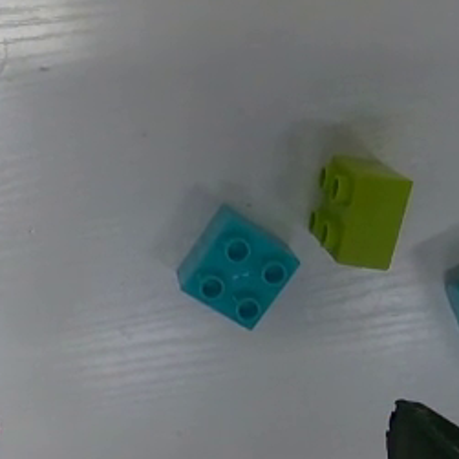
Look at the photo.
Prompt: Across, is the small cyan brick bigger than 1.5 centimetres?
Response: yes

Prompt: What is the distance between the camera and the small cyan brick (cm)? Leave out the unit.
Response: 25.0

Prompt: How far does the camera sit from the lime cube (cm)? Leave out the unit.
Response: 23.8

